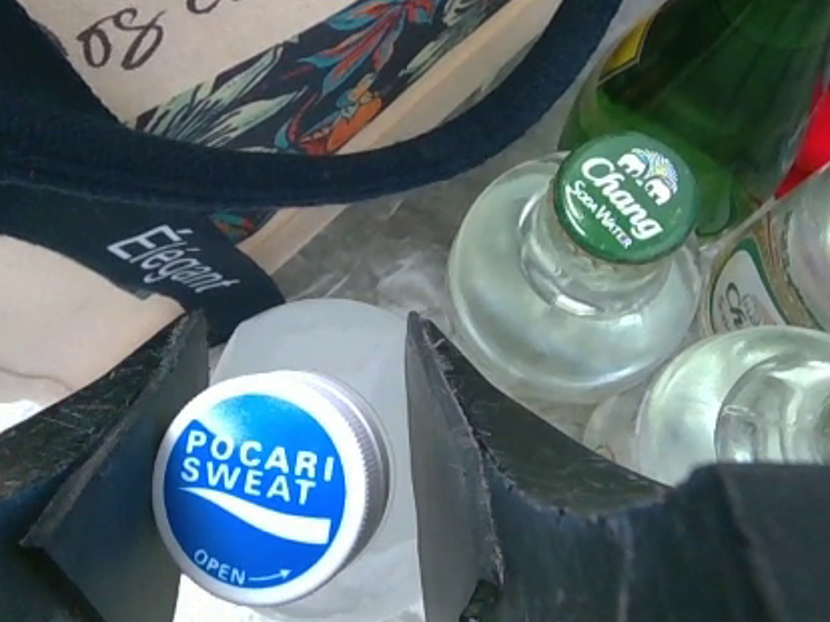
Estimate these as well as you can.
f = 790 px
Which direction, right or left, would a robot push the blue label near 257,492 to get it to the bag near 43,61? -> left
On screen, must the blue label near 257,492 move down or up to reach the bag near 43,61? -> up
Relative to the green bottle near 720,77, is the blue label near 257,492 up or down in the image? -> down
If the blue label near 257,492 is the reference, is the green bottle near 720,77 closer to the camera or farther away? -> farther
